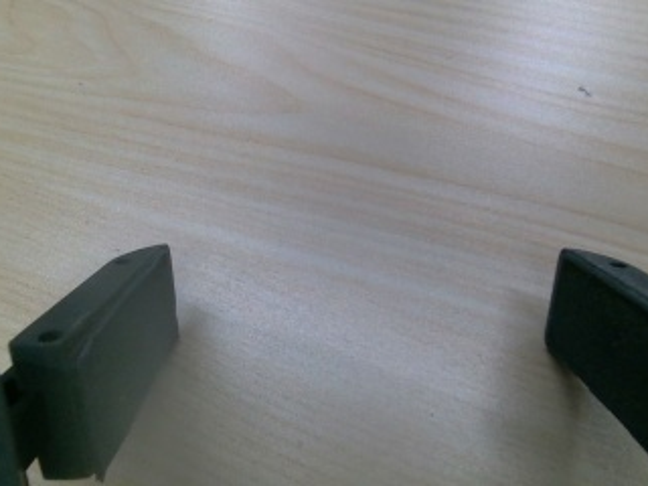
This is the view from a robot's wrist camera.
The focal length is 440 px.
Estimate the real-world distance between pixel <158, 310> and pixel <462, 294>. Use cm. A rough figure will do. Spell it out. -> seven centimetres
Estimate the real-world distance between pixel <37, 39> and pixel <610, 248>. Use cm. A rough figure will do. Spell it out. -> nineteen centimetres
Estimate the real-world distance between pixel <229, 373> and pixel <434, 322>. Use cm. A rough figure will do. Spell it out. -> five centimetres
Find the depth of pixel <229, 373>. Use cm. A rough figure will do. Spell it out. -> ten centimetres
